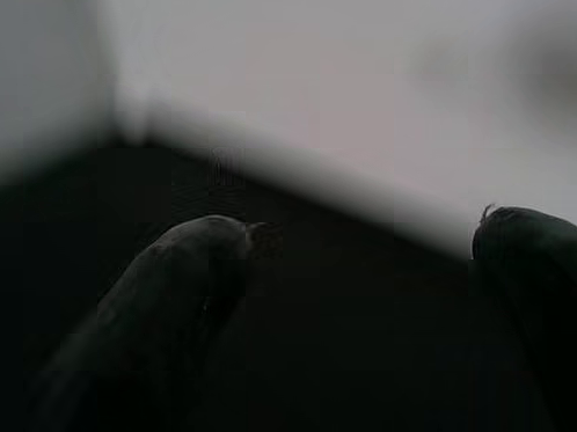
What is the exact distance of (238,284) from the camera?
0.091 meters

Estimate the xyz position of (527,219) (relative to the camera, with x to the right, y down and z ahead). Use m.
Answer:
(0.046, 0.001, 0.087)

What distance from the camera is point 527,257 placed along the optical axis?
0.252 feet

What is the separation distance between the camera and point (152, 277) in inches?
2.82

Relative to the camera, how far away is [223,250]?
8.5 cm

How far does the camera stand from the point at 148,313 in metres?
0.067

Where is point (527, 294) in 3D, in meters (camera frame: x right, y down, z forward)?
(0.040, 0.013, 0.076)

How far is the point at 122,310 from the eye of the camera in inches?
2.63

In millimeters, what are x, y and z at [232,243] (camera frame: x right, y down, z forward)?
(-10, 5, 89)

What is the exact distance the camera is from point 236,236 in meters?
0.093

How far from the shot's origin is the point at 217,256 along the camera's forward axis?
8.2 centimetres

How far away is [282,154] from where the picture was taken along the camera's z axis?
1.412ft
